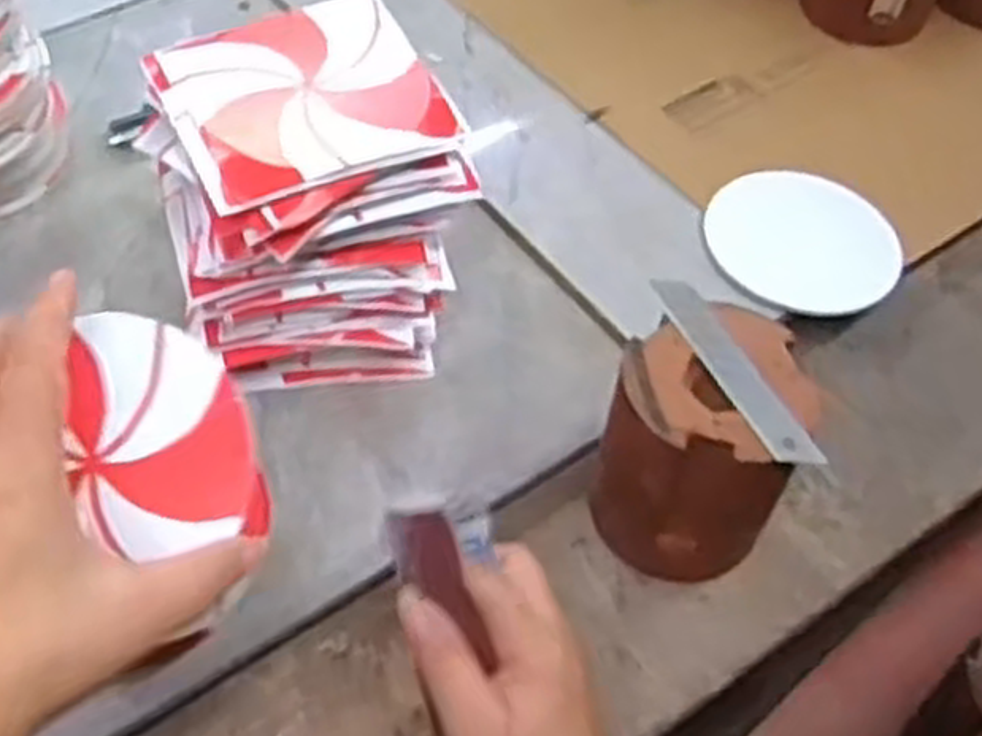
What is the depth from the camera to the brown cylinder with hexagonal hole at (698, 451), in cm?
51.8
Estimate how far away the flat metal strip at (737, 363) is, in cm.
49.0
